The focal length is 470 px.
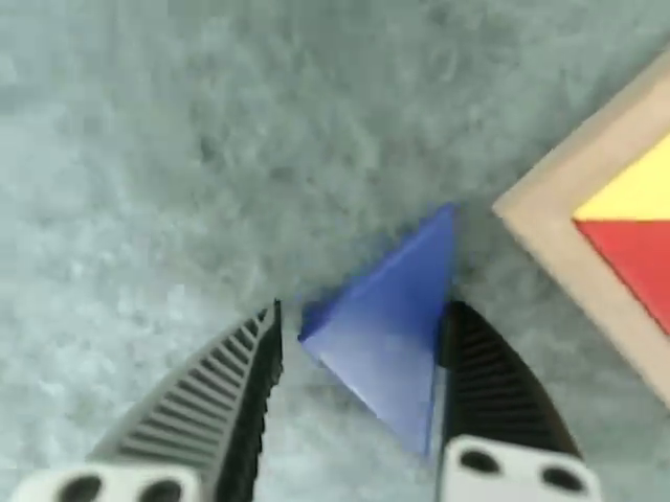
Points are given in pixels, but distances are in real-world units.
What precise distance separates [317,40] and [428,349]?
7.0cm

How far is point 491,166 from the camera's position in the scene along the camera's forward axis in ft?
0.33

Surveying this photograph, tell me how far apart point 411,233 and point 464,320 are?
23 millimetres

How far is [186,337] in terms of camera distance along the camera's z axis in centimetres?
11.4

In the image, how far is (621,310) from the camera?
106 millimetres

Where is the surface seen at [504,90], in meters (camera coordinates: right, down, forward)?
(0.036, -0.031, 0.096)

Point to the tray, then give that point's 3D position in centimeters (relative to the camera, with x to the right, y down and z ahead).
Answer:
[572,246], at (5.2, 0.0, 10.0)

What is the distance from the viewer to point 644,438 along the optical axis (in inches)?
5.09

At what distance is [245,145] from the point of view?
0.10 m

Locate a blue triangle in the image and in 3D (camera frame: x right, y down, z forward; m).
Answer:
(394,328), at (0.015, 0.019, 0.106)

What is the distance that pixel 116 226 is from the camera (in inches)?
4.06

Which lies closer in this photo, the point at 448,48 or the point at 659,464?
the point at 448,48

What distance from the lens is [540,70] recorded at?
0.10 metres

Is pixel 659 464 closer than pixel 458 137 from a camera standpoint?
No

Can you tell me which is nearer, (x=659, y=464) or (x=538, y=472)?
(x=538, y=472)

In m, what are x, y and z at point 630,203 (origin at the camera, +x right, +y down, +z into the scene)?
(0.062, -0.008, 0.097)

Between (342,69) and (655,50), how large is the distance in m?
0.06

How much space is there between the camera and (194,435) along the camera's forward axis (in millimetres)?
81

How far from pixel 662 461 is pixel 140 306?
147 mm
